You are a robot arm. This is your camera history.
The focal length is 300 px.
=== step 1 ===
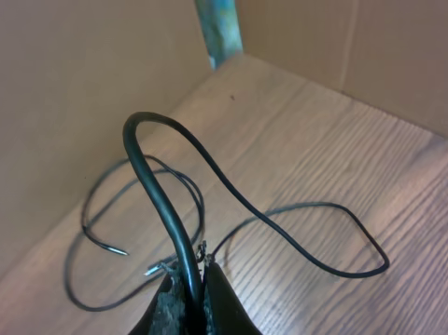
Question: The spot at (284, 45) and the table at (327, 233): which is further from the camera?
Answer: The spot at (284, 45)

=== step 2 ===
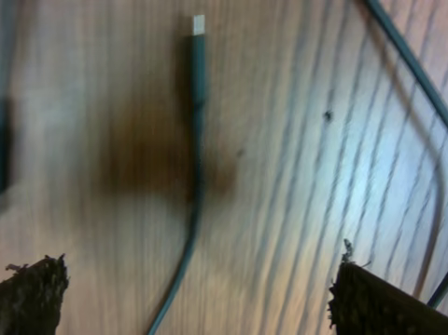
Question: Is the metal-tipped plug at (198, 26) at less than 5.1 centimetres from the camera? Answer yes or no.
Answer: No

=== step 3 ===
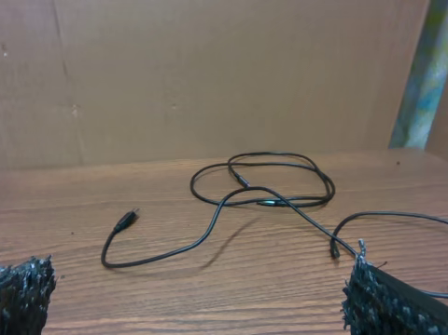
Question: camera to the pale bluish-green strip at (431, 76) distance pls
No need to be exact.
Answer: Approx. 66 centimetres

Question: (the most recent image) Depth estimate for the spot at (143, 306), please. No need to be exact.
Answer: Approx. 30 centimetres

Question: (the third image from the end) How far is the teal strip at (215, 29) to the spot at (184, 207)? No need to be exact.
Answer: Approx. 33 centimetres

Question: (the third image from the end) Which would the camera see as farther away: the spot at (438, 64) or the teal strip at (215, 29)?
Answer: The teal strip at (215, 29)

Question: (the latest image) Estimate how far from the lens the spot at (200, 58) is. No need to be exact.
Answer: Approx. 56 centimetres

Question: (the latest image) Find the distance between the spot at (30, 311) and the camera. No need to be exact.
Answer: Approx. 8 centimetres

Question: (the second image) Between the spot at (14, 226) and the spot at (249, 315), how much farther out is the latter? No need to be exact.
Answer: Approx. 3 centimetres

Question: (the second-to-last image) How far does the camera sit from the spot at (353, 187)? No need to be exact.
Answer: Approx. 14 centimetres

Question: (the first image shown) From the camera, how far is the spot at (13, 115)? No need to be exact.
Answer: Approx. 35 centimetres

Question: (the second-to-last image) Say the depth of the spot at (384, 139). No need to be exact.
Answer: Approx. 14 centimetres

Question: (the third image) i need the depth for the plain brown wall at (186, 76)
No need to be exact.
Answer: Approx. 57 centimetres

